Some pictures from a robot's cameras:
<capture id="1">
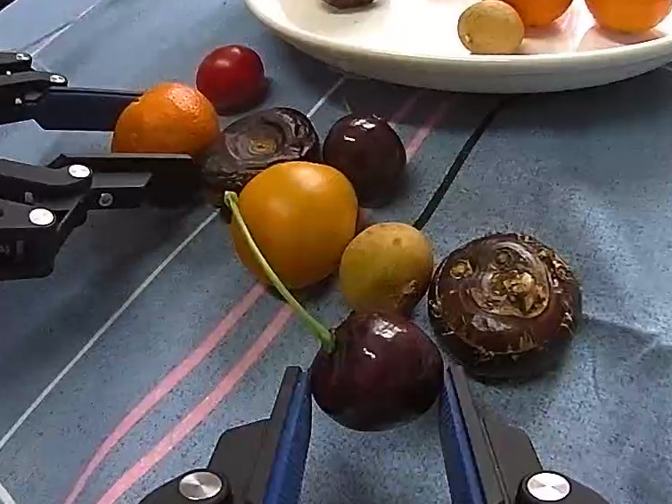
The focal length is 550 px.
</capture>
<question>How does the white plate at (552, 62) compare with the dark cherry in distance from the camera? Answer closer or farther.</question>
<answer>farther</answer>
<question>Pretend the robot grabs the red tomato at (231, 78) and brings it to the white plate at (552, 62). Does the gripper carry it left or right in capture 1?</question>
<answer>right</answer>
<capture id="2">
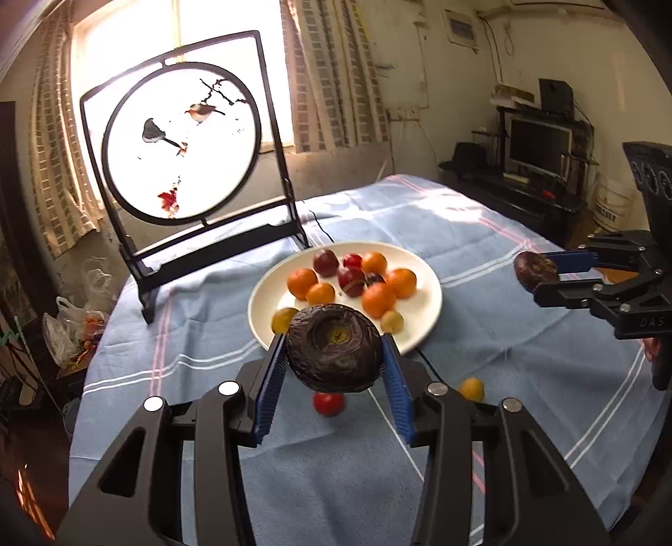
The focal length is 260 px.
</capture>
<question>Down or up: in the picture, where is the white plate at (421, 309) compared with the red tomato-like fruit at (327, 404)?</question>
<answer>up</answer>
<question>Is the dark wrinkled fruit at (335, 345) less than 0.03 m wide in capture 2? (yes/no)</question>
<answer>no</answer>
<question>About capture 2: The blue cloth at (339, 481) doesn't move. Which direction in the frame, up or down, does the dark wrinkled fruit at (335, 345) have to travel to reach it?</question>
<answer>down</answer>
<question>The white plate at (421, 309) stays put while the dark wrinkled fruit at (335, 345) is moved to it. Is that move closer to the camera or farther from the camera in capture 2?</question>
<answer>farther</answer>
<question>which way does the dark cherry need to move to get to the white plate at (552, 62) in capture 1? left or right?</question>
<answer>right</answer>
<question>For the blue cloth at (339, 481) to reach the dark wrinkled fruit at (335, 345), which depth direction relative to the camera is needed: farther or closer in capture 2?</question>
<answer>closer</answer>
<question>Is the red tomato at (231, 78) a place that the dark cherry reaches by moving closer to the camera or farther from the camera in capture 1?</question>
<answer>farther</answer>
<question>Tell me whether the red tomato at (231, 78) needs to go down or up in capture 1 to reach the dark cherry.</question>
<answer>down</answer>
